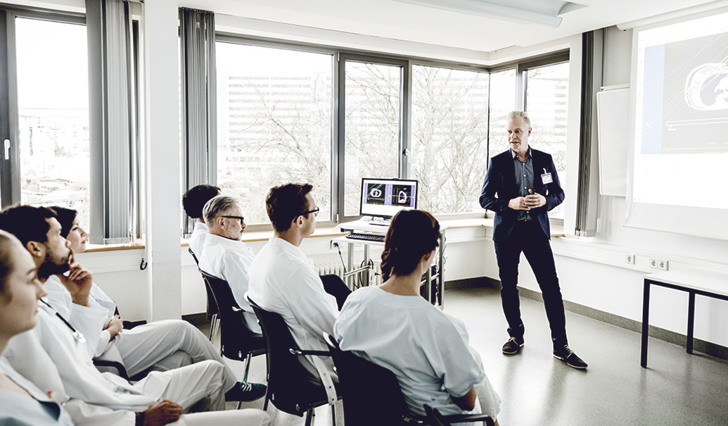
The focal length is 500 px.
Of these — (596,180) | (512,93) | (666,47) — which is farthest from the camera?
(512,93)

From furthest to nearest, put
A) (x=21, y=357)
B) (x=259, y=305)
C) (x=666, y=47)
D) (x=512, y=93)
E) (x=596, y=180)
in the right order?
1. (x=512, y=93)
2. (x=596, y=180)
3. (x=666, y=47)
4. (x=259, y=305)
5. (x=21, y=357)

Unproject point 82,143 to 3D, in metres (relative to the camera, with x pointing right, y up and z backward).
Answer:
(-2.26, 0.55, -4.06)

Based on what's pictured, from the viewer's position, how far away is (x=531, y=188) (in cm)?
371

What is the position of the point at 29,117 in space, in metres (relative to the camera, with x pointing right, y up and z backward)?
(-2.57, 0.74, -3.88)

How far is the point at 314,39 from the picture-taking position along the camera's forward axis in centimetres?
472

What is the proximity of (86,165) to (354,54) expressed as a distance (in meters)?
2.70

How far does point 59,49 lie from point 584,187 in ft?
14.9

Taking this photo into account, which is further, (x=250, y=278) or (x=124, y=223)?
(x=124, y=223)

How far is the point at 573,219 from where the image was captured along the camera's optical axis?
4.72m

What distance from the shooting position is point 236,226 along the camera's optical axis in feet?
9.75

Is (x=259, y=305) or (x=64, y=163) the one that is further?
(x=64, y=163)

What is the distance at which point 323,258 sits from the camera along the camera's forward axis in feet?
16.0

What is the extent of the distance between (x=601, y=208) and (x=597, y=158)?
448 mm

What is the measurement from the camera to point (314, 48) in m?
4.92

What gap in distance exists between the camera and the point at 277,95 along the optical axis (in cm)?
477

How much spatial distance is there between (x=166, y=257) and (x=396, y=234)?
8.31 feet

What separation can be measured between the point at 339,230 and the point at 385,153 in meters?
1.10

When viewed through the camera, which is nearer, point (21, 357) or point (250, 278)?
point (21, 357)

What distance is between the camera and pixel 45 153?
3.94 meters

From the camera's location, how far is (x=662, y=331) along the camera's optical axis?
4.06m

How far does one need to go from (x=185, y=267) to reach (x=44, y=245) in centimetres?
247

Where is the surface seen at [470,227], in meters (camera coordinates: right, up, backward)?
(1.16, -0.15, -5.52)
